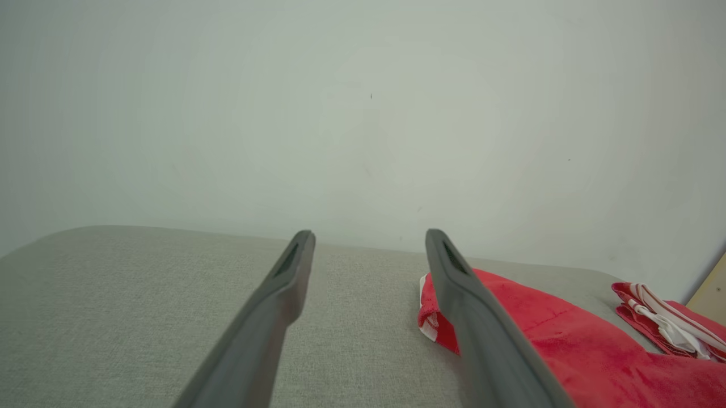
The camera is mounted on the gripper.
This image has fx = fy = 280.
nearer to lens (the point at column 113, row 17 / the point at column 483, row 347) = point at column 483, row 347
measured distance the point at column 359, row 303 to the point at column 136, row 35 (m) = 0.627
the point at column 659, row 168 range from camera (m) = 0.806
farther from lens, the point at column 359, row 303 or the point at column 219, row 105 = point at column 219, row 105
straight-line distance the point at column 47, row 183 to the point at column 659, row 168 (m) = 1.591
